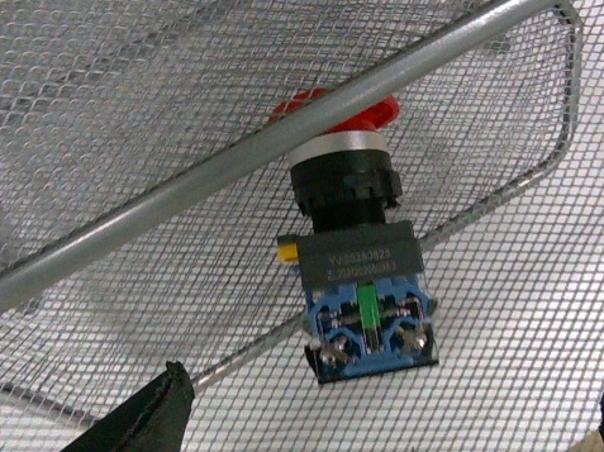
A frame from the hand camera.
Robot, is the button located at (361, 285) under 8 centimetres from your finger tips? (yes/no) Yes.
